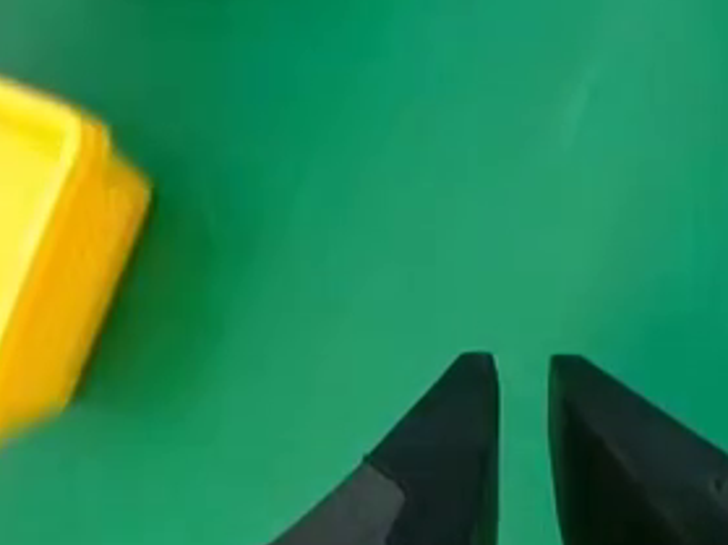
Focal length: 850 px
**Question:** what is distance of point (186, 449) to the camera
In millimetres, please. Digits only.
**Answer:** 316

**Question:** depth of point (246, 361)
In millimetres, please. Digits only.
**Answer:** 313

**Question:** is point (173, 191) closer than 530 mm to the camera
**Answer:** yes

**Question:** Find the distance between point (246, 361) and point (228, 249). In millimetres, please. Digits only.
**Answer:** 42

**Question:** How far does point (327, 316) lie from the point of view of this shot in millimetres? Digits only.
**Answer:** 306

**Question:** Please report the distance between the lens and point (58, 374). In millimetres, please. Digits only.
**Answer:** 307

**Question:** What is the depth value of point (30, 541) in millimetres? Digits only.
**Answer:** 331

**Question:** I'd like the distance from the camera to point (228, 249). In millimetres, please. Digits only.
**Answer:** 319

